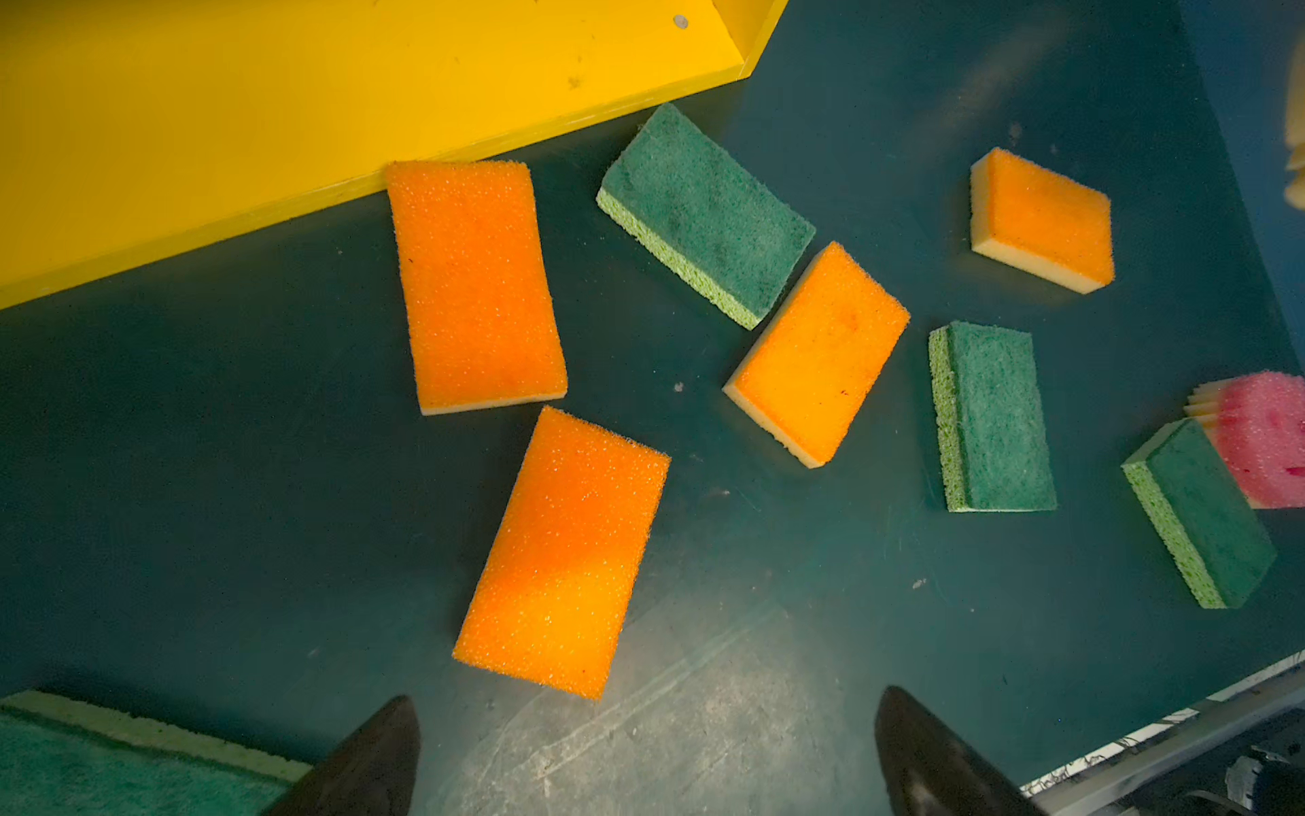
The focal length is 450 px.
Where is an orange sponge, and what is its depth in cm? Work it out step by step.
Location: (565, 551)
Endpoints: (498, 531), (634, 581)
Size in the image = √((634 - 498)² + (581 - 531)²) = 145 px
Actual size ≈ 6.7 cm
Depth = focal length · actual size / size in the image = 450 · 6.7 / 145 = 20.8 cm
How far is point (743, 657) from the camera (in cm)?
25.1
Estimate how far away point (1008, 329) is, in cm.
31.2
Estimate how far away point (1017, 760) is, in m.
0.287
